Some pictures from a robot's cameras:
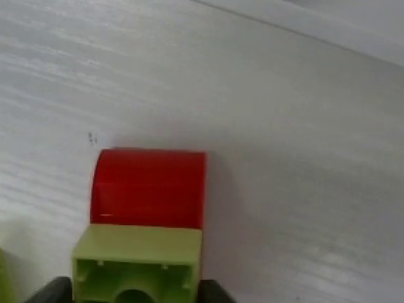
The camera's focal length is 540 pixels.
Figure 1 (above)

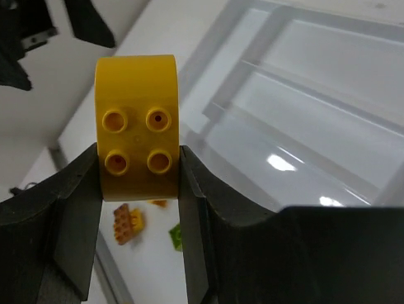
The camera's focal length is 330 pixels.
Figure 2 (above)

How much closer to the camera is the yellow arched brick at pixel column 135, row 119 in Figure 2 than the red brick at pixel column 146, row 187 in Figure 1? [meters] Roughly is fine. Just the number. 0.02
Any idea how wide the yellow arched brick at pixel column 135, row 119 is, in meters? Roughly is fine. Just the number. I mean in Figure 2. 0.03
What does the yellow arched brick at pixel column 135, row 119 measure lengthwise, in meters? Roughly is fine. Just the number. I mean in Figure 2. 0.06
